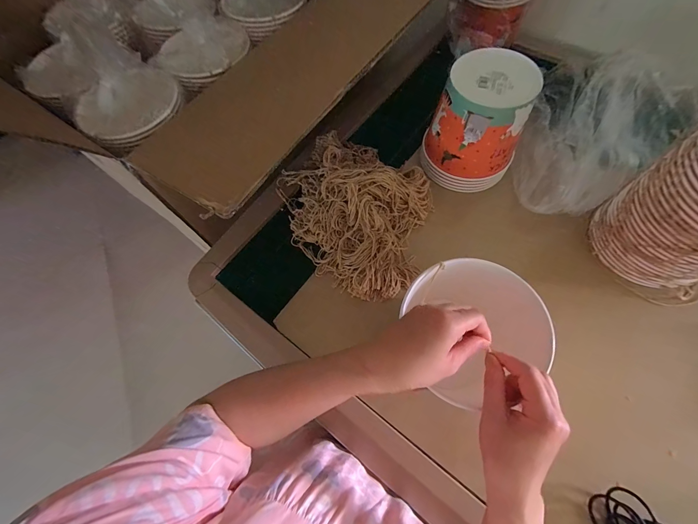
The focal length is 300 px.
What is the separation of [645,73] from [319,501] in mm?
776

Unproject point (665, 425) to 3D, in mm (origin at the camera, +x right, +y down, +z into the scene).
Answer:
(415, 214, 389)

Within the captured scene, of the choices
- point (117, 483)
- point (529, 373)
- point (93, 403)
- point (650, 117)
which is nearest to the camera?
point (117, 483)

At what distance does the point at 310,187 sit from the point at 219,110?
202mm

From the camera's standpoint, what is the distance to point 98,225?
0.792 meters

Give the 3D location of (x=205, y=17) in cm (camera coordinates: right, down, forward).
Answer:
(-24.6, -41.7, 50.8)

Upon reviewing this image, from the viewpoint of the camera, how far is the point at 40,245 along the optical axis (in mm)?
705

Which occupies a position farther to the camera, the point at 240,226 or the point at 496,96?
the point at 240,226

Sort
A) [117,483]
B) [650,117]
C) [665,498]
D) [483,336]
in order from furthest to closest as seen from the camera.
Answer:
[650,117] → [665,498] → [483,336] → [117,483]

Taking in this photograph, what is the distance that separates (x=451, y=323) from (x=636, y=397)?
36.6 centimetres

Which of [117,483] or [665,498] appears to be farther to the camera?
[665,498]

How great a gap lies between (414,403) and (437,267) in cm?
20.9

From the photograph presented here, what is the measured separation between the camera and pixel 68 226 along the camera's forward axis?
724mm

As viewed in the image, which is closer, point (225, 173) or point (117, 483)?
point (117, 483)

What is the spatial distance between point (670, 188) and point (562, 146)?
0.602ft

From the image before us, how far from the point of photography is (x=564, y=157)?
20.15 inches

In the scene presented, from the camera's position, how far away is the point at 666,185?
370 mm

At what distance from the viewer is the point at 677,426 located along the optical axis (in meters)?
0.384

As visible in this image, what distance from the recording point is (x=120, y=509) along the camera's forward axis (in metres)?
0.192

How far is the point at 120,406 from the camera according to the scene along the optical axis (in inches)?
40.24

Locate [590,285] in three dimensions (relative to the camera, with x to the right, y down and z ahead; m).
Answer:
(0.396, 0.039, 0.487)

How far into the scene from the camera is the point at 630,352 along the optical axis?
42.9 centimetres

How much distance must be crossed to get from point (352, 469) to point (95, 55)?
66.4cm
